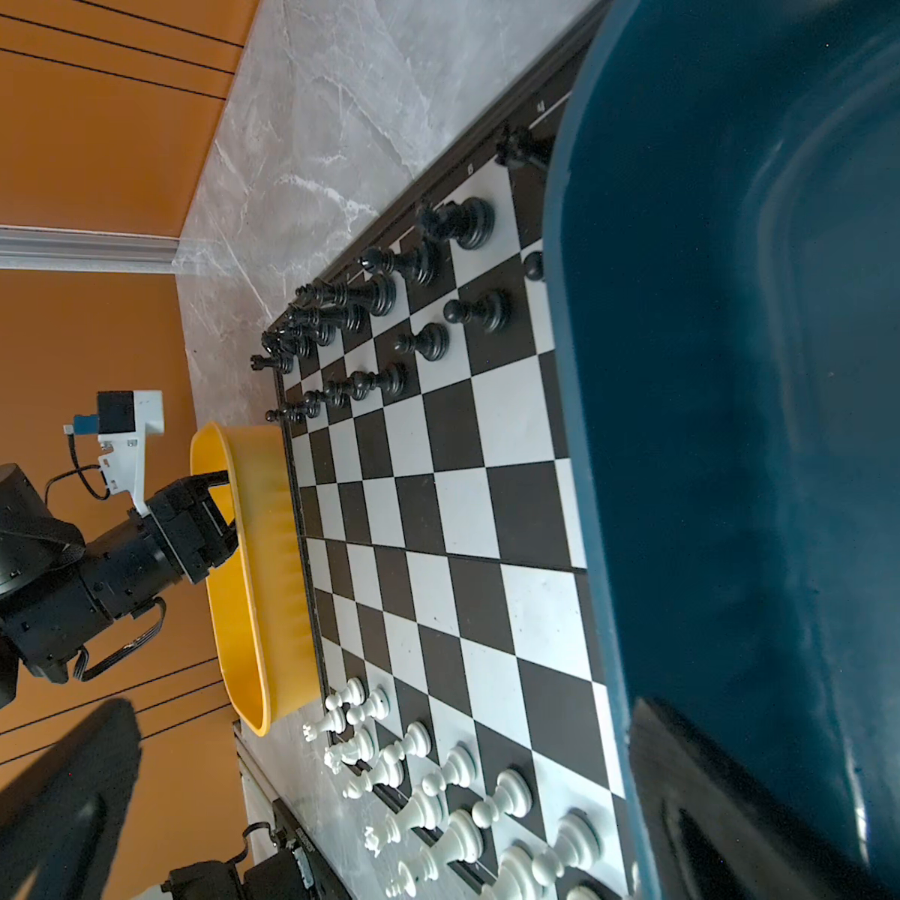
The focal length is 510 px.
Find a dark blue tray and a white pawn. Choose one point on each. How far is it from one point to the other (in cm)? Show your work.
Dark blue tray: at (829, 238), depth ≈ 12.0 cm
White pawn: at (460, 770), depth ≈ 23.9 cm
Gap across the image ≈ 20.4 cm
Depth gap = 23.9 − 12.0 = 11.9 cm
Straight-line distance = √(gap across the image² + depth gap²) = √(20.4² + 11.9²) = 23.6 cm
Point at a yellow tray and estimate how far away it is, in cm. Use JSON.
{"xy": [255, 586], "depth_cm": 38.1}
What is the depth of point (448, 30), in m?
0.228
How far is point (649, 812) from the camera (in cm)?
8.9
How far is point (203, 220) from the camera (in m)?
0.621
